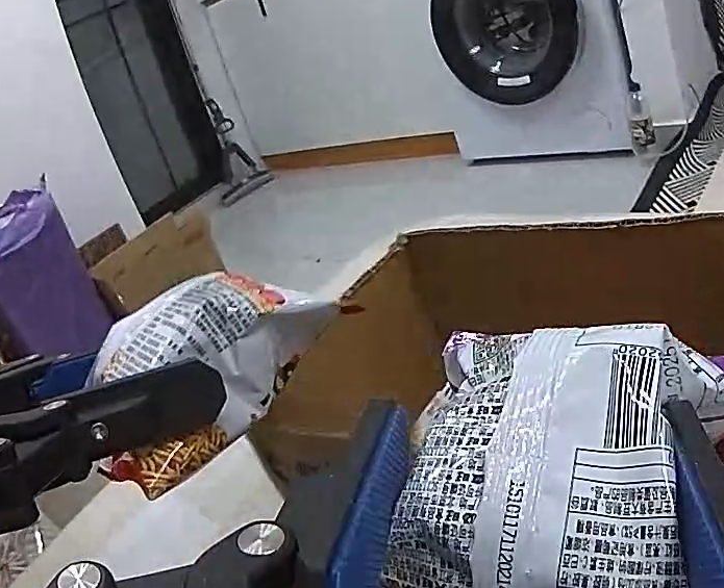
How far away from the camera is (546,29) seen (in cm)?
184.0

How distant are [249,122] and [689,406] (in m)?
3.18

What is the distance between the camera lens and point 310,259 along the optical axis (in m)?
2.08

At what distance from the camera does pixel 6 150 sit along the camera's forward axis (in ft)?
5.60

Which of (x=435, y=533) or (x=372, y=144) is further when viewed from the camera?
(x=372, y=144)

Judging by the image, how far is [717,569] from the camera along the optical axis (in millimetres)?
68

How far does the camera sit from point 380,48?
234.9 centimetres

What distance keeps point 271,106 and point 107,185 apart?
1.21m

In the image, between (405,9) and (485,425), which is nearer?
(485,425)

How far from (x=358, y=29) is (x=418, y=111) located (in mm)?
409

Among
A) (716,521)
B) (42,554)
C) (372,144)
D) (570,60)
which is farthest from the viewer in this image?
(372,144)

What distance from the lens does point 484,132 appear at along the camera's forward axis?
2.23 m

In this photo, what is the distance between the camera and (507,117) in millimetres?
2135

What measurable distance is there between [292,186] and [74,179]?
1.29 meters

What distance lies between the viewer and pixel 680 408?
0.328 ft

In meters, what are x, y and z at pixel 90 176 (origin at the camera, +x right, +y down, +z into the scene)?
(-0.885, -0.350, 1.889)

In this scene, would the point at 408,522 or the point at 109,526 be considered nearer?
the point at 408,522

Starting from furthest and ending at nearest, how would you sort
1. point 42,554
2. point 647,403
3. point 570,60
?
1. point 570,60
2. point 42,554
3. point 647,403

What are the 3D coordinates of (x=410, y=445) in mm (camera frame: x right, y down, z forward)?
(9, 29, 121)

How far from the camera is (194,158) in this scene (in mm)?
3043

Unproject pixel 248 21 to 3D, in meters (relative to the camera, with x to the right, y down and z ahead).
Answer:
(-0.571, -1.211, 2.710)

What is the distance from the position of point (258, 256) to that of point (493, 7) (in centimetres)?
118.8

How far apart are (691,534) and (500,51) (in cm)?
213.2
